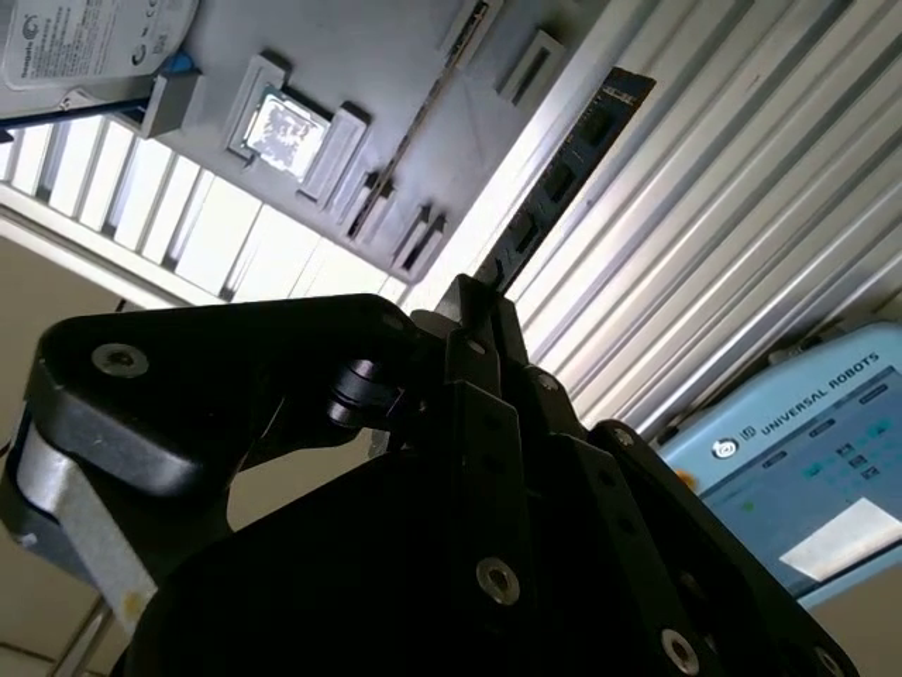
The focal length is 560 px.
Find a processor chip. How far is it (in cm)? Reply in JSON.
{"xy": [286, 133], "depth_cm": 29.6}
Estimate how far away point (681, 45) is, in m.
0.285
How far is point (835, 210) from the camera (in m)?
0.325
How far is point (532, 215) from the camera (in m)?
0.156
